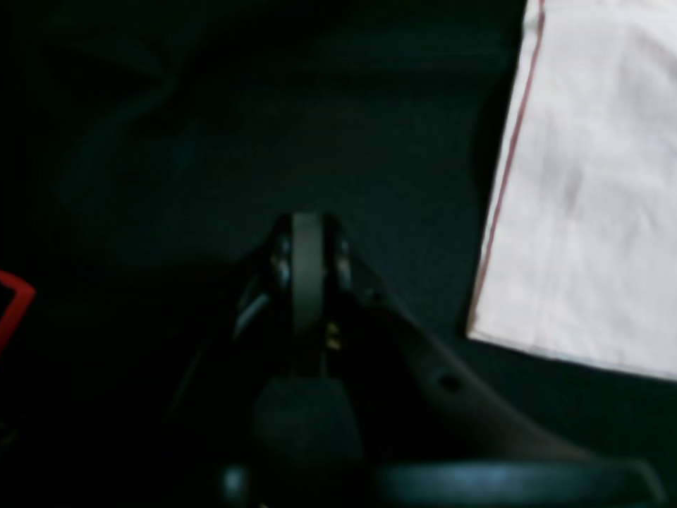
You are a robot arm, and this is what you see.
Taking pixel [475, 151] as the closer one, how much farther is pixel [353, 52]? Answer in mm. 25 millimetres.
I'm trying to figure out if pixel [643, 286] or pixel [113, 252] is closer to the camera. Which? Pixel [643, 286].
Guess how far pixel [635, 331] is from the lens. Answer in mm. 122 millimetres.
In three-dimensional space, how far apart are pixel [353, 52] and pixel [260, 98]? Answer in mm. 48 millimetres.
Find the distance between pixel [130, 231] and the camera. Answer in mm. 189 millimetres.
